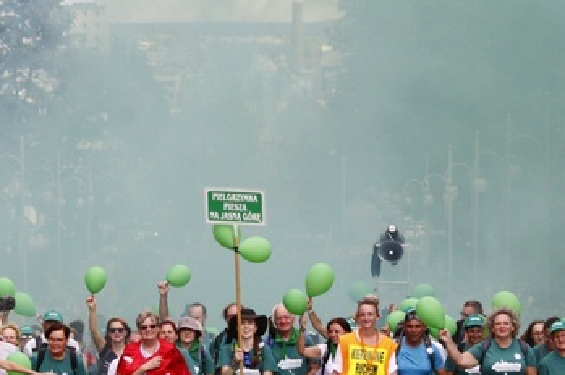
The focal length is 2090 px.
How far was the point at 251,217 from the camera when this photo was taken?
1901 centimetres

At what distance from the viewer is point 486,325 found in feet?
60.4

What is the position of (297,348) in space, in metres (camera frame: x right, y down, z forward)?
(0.12, 1.38, 17.91)

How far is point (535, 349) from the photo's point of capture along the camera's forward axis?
17.5m

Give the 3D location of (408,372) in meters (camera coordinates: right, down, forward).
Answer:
(1.05, 1.54, 17.39)

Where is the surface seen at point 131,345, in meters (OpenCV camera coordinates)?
(-1.22, 1.28, 16.95)

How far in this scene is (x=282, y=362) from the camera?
17.8 m

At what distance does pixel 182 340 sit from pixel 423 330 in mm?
2140

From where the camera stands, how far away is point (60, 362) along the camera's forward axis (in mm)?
17622

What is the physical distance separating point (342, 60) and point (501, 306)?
53423 mm

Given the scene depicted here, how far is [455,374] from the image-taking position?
18163 mm

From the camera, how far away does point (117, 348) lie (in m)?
17.9

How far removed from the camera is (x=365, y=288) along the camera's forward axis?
2522 cm

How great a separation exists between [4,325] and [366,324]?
4527 mm

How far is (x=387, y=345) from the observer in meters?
16.3
